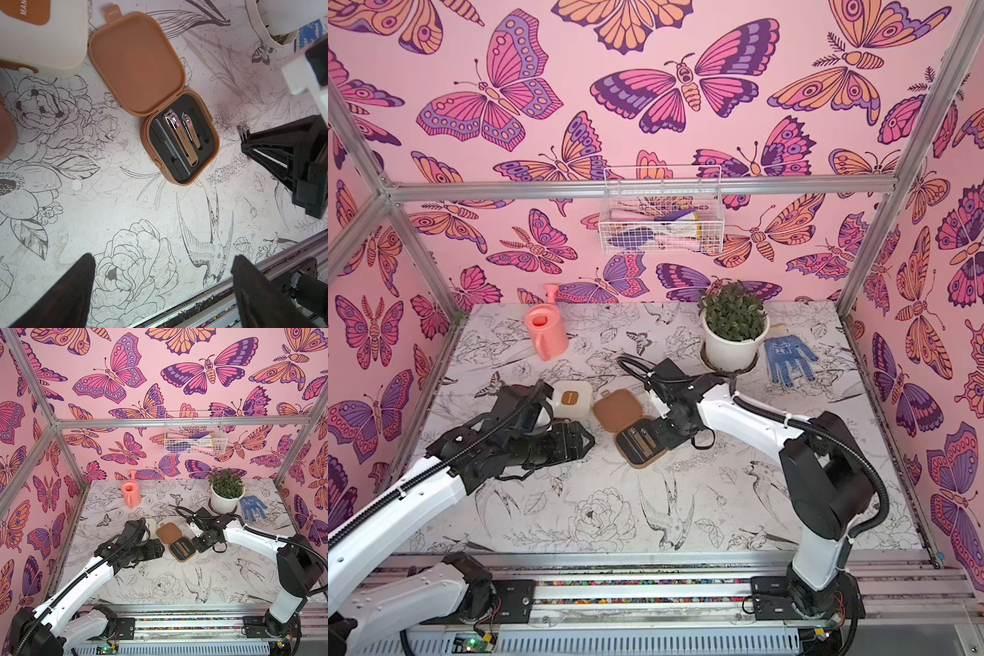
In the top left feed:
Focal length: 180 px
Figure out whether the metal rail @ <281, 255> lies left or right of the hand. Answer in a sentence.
From the hand's current position, the metal rail @ <281, 255> is to the right.
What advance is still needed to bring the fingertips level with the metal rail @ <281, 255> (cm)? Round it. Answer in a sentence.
For the fingertips to be even with the metal rail @ <281, 255>, the arm must advance 21 centimeters.
